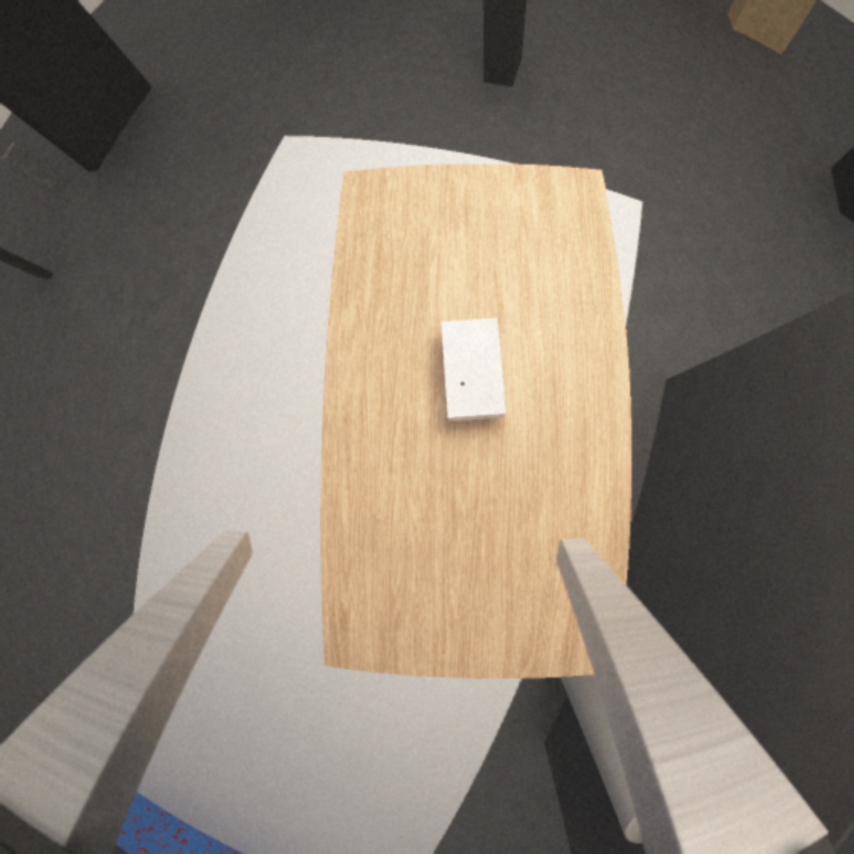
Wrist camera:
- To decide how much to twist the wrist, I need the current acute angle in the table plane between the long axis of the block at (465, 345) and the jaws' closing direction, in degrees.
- ~86 degrees.
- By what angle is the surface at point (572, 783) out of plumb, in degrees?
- ~0 degrees.
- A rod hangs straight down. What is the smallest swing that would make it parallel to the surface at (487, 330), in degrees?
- ~90 degrees.
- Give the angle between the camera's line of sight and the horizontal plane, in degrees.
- ~83 degrees.
